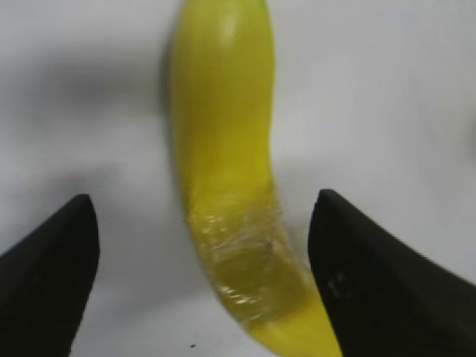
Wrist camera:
Input: need to line up on the banana at (230, 181), how much each way
In cm, please.
Output: 0.8 centimeters right, 0.6 centimeters up
Input: how far do I still have to push forward to be even with the banana at (230, 181)
In cm, please.
Output: 1.7 centimeters
